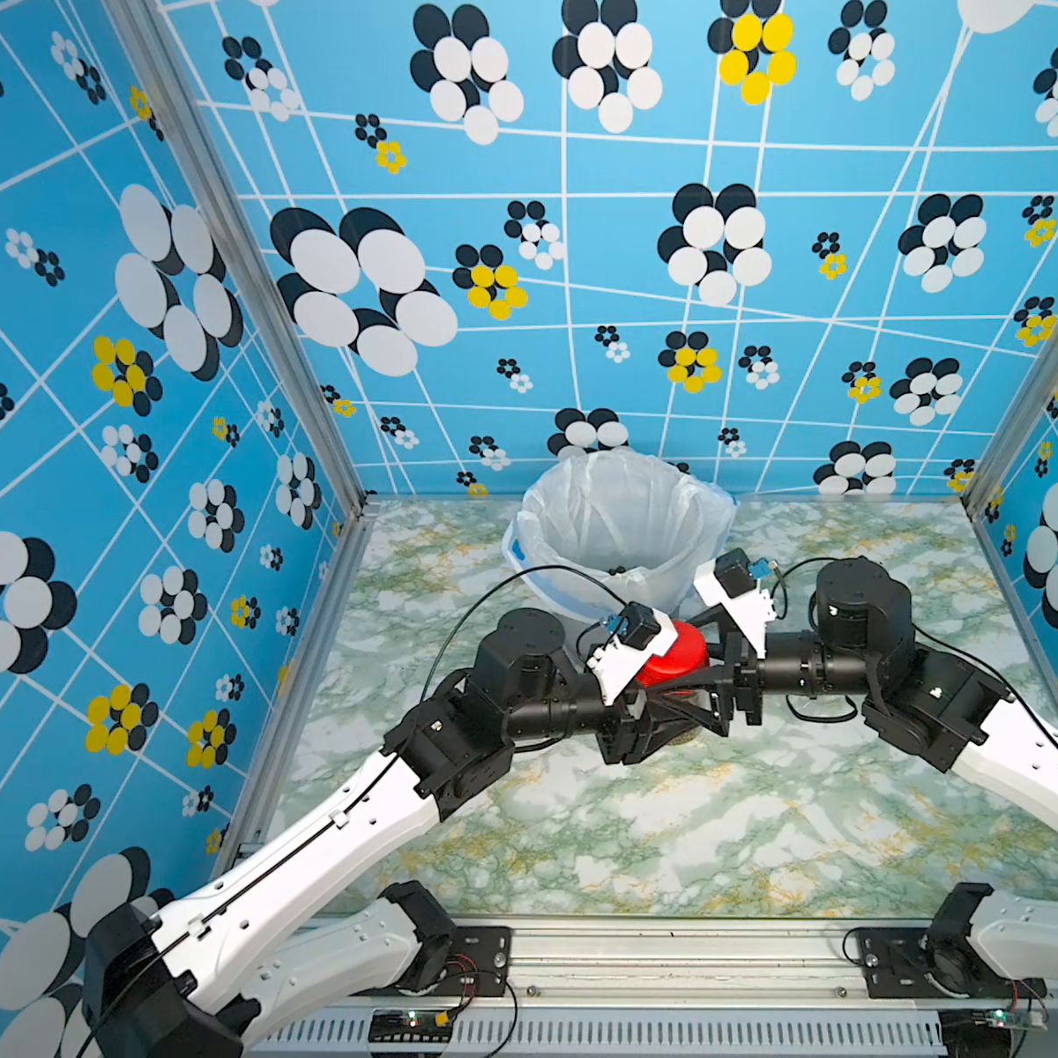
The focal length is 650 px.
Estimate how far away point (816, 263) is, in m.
0.930
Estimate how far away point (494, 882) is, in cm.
81.1
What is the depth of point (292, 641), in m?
1.065
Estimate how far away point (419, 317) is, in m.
0.985
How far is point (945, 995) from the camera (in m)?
0.727
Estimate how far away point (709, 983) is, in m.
0.738
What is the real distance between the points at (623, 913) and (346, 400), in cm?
89.2
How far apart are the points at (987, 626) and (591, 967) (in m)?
0.781
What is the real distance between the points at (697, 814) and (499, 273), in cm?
80.4
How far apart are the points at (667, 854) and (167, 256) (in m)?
0.953
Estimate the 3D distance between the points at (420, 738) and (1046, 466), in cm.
106.3
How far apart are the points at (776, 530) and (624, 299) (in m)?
0.488
